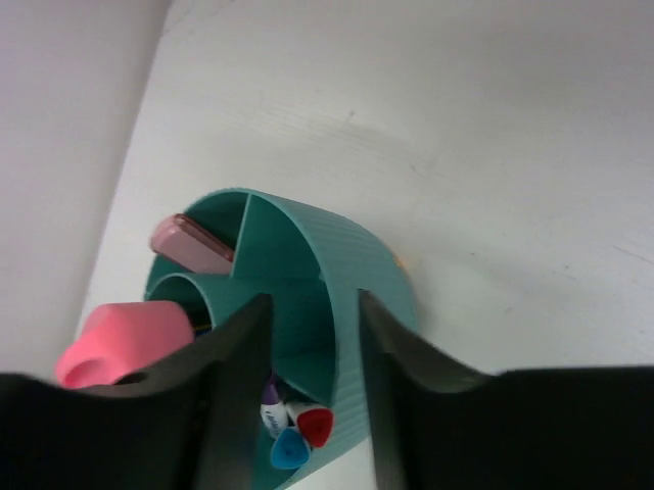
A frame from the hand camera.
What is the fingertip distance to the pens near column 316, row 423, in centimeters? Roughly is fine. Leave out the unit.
5

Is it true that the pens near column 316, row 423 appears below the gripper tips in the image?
yes

